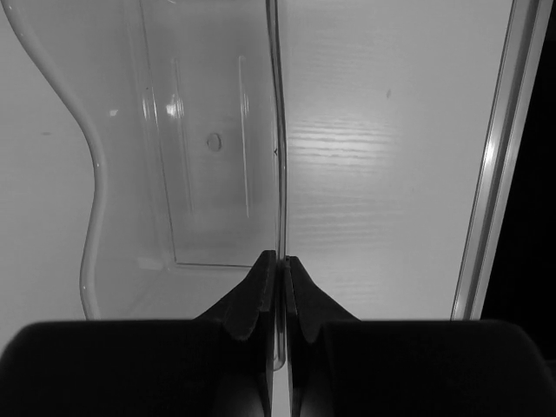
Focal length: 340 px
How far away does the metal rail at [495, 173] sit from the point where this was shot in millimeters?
250 mm.

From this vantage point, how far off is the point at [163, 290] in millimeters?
237 mm.

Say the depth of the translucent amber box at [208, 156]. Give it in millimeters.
227 mm.

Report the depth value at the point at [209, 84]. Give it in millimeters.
215 mm.

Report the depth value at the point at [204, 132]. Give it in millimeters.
222 mm.

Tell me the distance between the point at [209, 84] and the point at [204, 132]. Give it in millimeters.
30 mm.

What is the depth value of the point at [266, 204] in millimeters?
241 mm.

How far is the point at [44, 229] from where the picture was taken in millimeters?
232 mm.

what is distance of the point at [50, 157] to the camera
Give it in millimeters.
220 mm.

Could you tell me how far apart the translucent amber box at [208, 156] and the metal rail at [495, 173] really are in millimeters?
207 mm.

